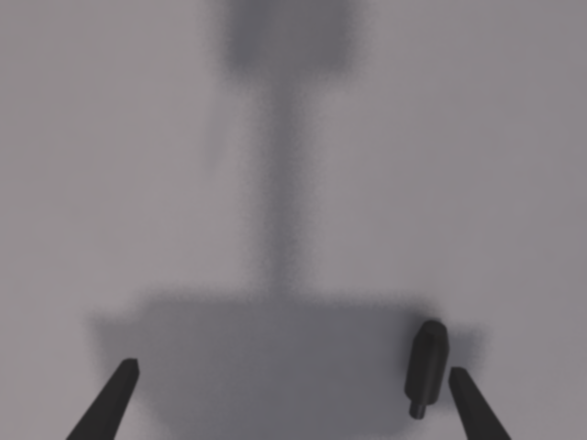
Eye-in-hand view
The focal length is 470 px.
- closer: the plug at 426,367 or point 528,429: the plug at 426,367
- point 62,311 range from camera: 15.9 cm
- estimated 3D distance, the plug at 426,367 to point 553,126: 8.0 cm
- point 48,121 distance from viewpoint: 13.1 cm
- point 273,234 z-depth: 14.3 cm
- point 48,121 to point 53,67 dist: 1.5 cm
